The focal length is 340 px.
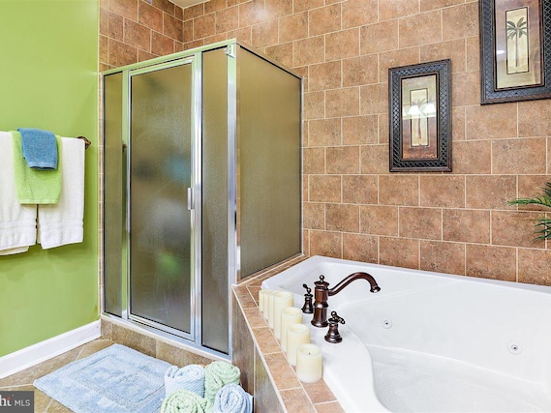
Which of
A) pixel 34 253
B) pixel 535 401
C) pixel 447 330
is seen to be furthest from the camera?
pixel 34 253

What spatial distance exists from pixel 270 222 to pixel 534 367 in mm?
1574

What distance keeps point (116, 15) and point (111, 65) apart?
15.4 inches

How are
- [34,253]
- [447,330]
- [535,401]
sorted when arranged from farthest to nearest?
[34,253], [447,330], [535,401]

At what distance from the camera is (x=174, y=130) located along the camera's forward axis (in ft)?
7.05

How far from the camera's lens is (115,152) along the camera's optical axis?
8.21ft

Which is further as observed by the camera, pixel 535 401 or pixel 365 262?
pixel 365 262

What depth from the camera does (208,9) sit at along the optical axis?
3.04 meters

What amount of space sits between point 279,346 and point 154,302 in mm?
1287

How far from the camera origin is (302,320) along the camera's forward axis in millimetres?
1444

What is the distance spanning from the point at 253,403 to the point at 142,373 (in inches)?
35.7

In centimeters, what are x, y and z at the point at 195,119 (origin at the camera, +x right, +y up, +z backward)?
(-49, 53, -205)

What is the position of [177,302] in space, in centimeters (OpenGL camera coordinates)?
(-63, -61, -216)

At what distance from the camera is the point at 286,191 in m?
2.44

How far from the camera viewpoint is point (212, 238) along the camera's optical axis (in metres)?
2.00

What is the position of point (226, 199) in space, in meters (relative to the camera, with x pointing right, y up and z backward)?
(-0.28, 0.04, -1.93)

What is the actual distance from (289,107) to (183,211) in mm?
1064

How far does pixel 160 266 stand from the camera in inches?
88.9

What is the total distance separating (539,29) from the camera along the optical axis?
6.03 ft

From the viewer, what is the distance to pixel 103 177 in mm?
2578

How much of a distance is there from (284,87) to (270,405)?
1.97 meters
